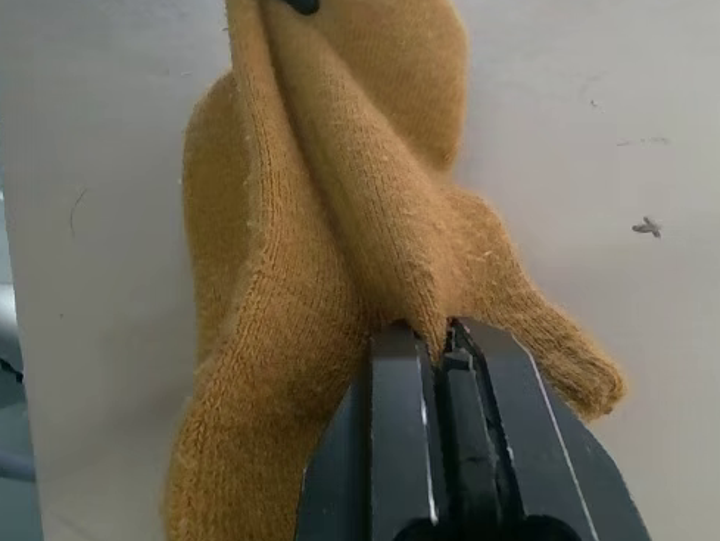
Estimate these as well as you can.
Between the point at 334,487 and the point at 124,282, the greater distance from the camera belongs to the point at 124,282.
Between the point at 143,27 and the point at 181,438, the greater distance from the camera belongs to the point at 143,27.
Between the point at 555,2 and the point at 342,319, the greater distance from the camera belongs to the point at 555,2.
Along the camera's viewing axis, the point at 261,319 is 9.2 cm out.
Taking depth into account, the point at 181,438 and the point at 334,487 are 2.7 cm apart.
